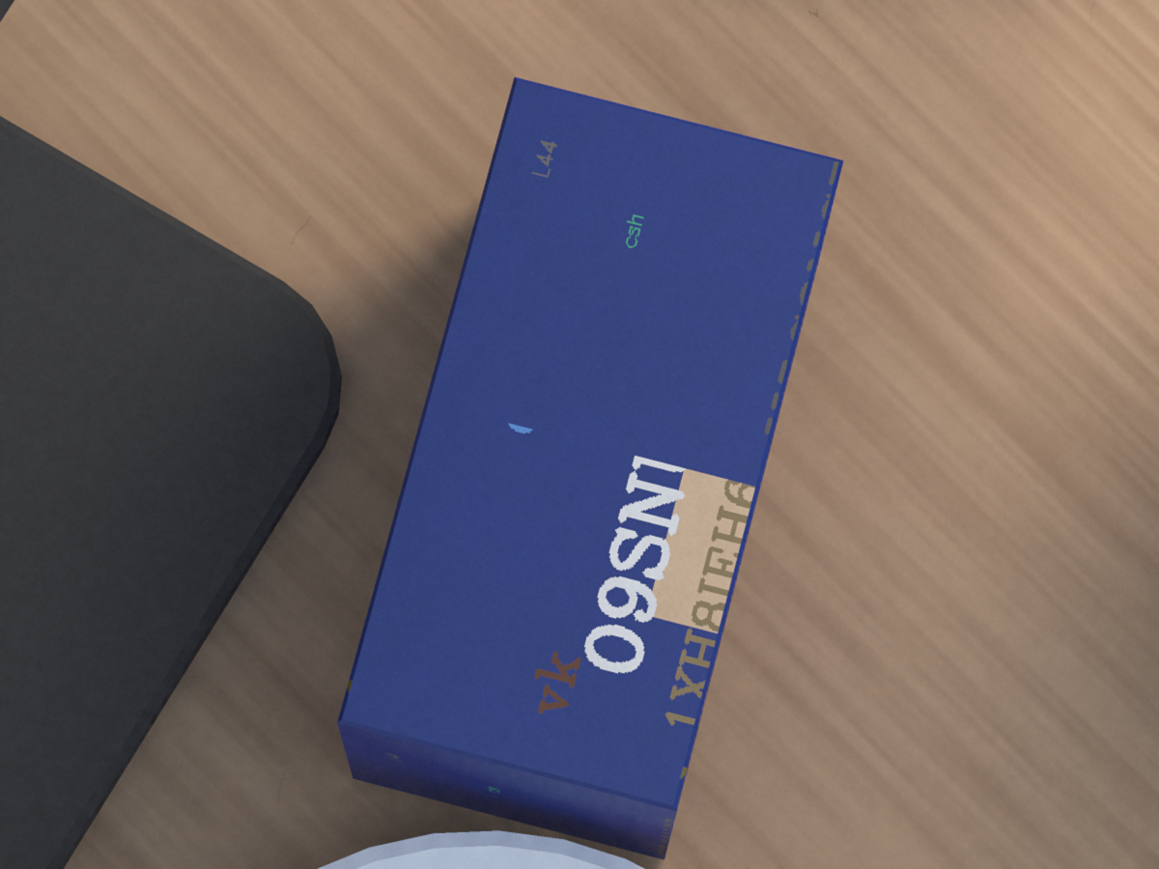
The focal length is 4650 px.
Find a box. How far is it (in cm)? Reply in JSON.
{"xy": [586, 467], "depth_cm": 90.9}
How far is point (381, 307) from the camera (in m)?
0.999
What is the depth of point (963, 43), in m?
1.012
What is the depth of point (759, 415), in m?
0.911
